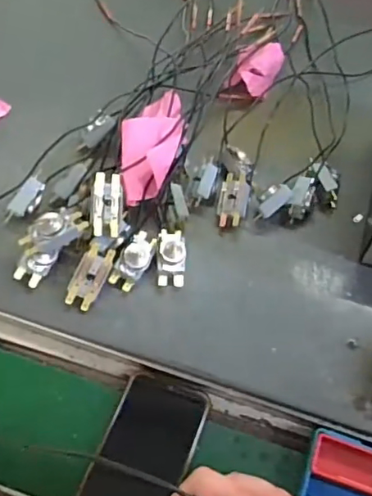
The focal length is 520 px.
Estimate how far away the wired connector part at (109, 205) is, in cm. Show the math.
Opposite edges: (113, 173), (111, 238)
Physical size ≈ 6.2 cm
Size in the image = √((113 - 111)² + (238 - 173)²) = 65 px
Distance from the camera = focal length · physical size / size in the image = 520 · 6.2 / 65 = 49.6 cm
